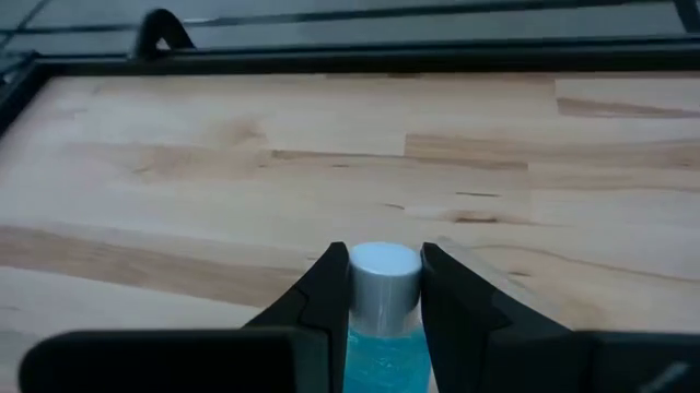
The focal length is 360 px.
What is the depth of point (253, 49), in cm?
36.5
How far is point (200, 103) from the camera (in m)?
0.356
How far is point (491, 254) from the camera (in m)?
0.231
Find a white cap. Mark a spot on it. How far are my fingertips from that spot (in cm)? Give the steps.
Where the fingertips would meet: at (384, 257), depth ≈ 10.9 cm
White cap: at (385, 262), depth ≈ 9.7 cm
Ahead = object depth - fingertip depth = 9.7 - 10.9 = -1.2 cm
Right of the fingertips ≈ -0.1 cm
Down from the fingertips ≈ -0.1 cm
Total distance = √(ahead² + right² + down²) = √((-1.2)² + (-0.1)² + (-0.1)²) = 1.2 cm
